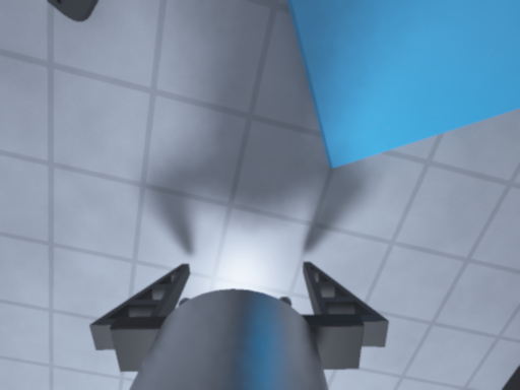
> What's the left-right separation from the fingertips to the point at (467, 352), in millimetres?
Right by 155 millimetres.
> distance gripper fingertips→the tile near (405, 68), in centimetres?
~12.8 centimetres.
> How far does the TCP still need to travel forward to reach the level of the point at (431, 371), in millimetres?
~11 millimetres.
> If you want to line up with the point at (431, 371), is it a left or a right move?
Right.
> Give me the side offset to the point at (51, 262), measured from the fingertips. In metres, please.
Left by 0.121 metres.
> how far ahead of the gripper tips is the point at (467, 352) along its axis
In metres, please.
~0.010 metres.
